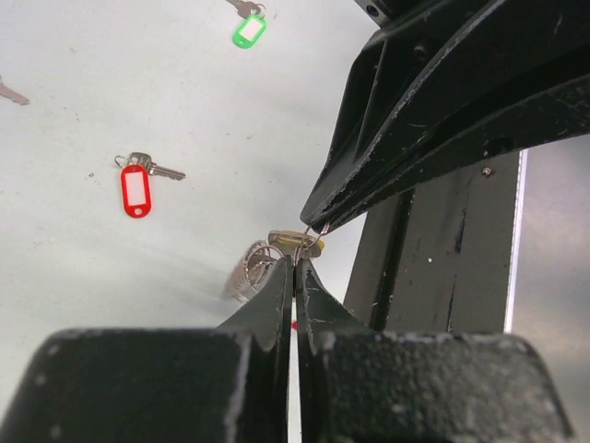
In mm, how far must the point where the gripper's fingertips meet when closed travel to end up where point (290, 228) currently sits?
188

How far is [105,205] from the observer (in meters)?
0.31

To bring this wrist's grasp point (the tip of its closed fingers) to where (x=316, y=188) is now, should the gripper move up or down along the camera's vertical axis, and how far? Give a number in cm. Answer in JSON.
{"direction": "up", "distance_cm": 3.3}

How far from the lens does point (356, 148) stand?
0.14 metres

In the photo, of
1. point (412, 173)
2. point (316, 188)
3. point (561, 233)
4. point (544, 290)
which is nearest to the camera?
point (412, 173)

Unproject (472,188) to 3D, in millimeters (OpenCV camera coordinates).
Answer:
(189, -39, 390)

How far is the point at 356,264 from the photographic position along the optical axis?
344 millimetres

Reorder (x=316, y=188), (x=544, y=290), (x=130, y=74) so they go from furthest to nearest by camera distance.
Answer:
(x=544, y=290)
(x=130, y=74)
(x=316, y=188)

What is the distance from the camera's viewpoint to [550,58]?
0.09 m

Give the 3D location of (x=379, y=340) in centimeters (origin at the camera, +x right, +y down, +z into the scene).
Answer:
(0.8, 1.1, 3.5)

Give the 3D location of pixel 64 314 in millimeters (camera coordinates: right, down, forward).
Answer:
(-181, 70, 276)

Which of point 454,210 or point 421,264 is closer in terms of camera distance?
point 421,264

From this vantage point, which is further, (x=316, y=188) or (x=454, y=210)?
(x=454, y=210)

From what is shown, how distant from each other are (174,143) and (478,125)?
289 millimetres

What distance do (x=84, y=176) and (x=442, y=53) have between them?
0.31 metres

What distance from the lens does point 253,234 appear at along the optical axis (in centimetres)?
32.7

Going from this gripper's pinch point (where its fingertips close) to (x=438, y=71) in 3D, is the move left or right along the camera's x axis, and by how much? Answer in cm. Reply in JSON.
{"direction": "right", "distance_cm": 4.2}

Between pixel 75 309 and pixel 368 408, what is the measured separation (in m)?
0.31

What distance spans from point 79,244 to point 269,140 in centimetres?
19.3

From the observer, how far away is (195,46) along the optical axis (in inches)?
14.79

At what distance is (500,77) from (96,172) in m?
0.32

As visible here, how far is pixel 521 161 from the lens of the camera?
418mm

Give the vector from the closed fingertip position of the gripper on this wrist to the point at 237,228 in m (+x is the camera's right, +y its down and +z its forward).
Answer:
(-0.053, -0.014, 0.177)

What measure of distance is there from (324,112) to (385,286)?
0.19 metres

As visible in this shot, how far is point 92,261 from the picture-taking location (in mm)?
292

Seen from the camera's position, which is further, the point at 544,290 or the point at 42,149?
the point at 544,290

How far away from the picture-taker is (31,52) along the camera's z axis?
33.6 cm
